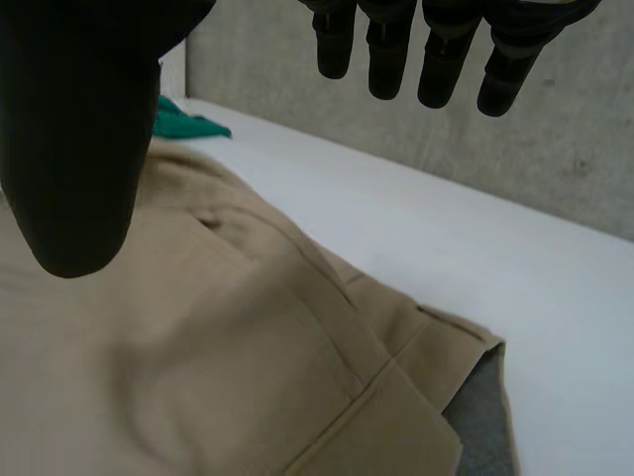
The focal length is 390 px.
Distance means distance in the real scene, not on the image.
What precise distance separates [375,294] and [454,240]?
179 mm

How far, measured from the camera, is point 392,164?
0.661 metres

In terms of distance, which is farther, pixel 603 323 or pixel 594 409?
pixel 603 323

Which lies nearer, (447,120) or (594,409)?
(594,409)

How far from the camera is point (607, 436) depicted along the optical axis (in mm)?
223

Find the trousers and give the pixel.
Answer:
[198, 366]

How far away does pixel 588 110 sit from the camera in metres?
0.496

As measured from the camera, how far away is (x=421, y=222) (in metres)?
0.452

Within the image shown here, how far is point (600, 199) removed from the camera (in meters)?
0.519

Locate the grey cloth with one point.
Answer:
(486, 417)

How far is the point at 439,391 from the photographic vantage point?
0.227 metres

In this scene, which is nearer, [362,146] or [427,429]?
[427,429]

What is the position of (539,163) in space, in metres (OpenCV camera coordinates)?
(0.318, -0.101, 0.546)

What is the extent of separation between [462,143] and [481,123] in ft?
0.130

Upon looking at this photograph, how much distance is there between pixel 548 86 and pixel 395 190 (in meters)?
0.242

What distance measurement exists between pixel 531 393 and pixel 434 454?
0.100 meters

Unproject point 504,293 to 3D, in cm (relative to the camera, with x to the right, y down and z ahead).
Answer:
(16.9, 5.1, 34.3)

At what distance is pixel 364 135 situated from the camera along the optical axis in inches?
26.98

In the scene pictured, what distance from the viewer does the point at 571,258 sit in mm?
432
